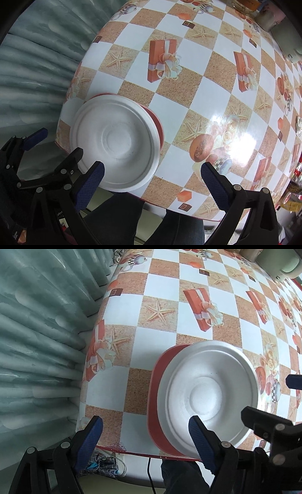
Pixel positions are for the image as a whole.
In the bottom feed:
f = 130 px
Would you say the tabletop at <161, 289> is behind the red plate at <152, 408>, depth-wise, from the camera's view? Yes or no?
yes
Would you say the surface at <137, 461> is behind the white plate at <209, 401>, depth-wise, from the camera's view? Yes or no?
yes
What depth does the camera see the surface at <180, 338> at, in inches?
7.8 inches
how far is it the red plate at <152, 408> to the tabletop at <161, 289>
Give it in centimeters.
20.2 centimeters
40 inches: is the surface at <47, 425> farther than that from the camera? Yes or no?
no
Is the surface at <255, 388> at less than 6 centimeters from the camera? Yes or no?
no
